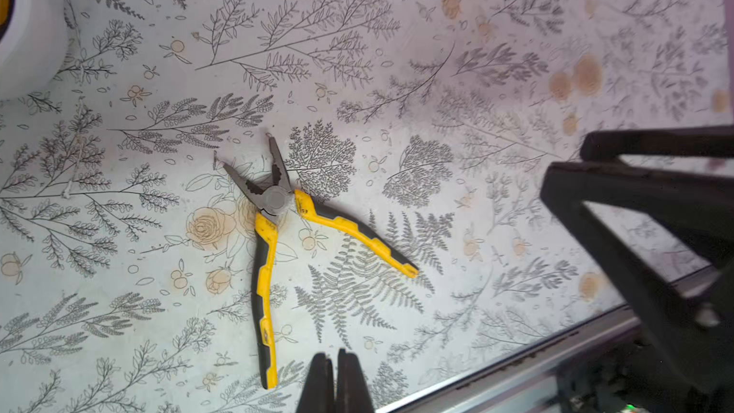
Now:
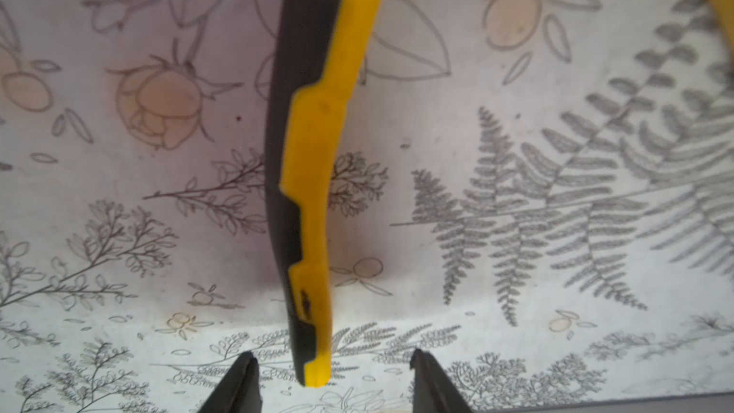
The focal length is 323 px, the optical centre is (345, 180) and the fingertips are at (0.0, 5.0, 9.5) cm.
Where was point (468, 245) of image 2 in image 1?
[319, 312]
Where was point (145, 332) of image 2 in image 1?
[190, 391]
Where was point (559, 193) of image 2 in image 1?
[340, 286]
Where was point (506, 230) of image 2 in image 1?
[330, 303]
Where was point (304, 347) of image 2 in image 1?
[265, 366]
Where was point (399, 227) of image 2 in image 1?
[294, 309]
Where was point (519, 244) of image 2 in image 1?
[336, 307]
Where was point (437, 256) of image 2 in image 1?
[310, 318]
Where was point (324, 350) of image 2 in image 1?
[274, 374]
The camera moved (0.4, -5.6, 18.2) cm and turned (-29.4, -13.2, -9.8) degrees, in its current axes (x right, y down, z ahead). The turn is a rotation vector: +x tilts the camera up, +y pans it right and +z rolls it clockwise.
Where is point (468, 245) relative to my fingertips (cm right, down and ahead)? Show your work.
In image 1: (319, 312)
Lens distortion: small, but non-square pixels can throw off triangulation
Depth by eye ≈ 8.6 cm
Right of the camera = (x − centre x) × depth / focal length = (468 − 345) × 8.6 / 323 = 3.3 cm
Down from the camera = (y − centre y) × depth / focal length = (245 − 180) × 8.6 / 323 = 1.7 cm
Offset = (right, down, depth) − fingertips = (3.3, 1.7, 8.6) − (0.0, 5.0, 9.5) = (3.3, -3.3, -0.9) cm
Between the fingers? no
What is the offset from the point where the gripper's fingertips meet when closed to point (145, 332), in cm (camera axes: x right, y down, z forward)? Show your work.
In image 1: (190, 391)
Lens distortion: small, but non-square pixels can throw off triangulation
Depth by eye ≈ 10.4 cm
Right of the camera ≈ -6.4 cm
Down from the camera ≈ 4.6 cm
Offset = (right, down, depth) − fingertips = (-6.4, 4.6, 10.4) − (0.0, 5.0, 9.5) = (-6.4, -0.4, 0.9) cm
Between the fingers? no
